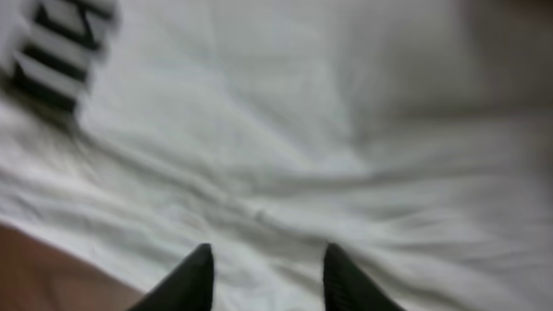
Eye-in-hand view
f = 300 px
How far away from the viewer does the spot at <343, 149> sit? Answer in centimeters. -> around 22.6cm
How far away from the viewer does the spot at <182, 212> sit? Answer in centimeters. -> around 24.3cm
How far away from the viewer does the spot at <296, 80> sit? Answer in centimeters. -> around 23.0cm
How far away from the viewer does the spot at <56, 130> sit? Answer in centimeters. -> around 25.8cm
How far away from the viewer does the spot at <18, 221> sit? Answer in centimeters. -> around 26.4cm
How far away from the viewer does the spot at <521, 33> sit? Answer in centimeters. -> around 20.9cm
